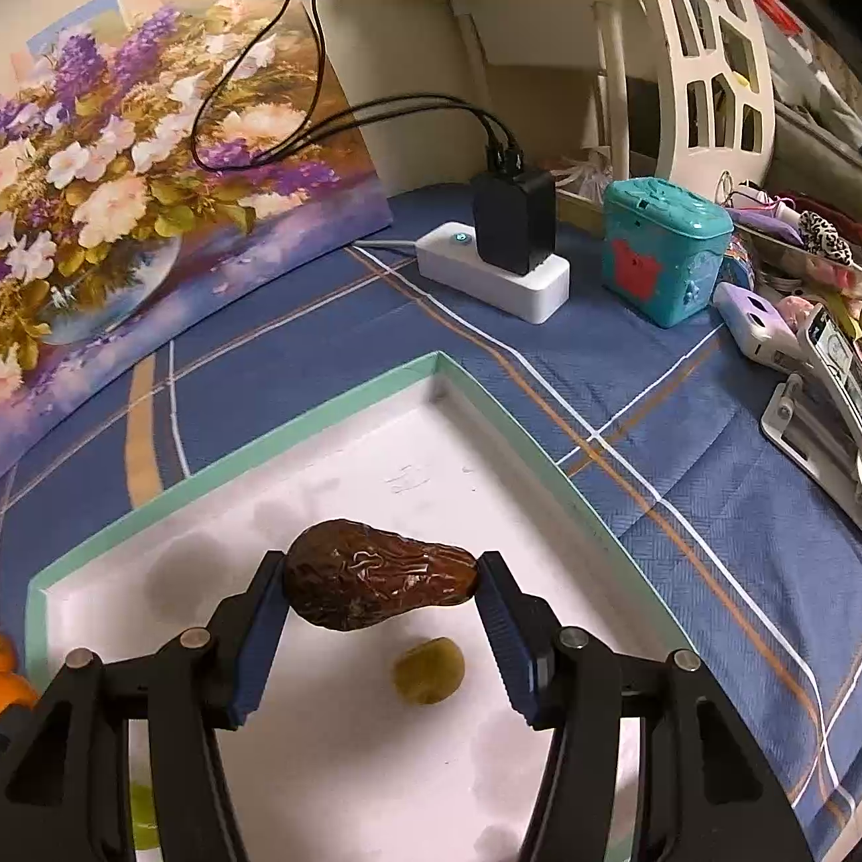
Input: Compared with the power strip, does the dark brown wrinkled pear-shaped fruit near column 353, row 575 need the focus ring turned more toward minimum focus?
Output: Yes.
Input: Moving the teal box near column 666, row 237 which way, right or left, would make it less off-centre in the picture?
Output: Left.
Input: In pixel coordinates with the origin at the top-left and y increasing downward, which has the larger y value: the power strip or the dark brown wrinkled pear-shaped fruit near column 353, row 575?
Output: The dark brown wrinkled pear-shaped fruit.
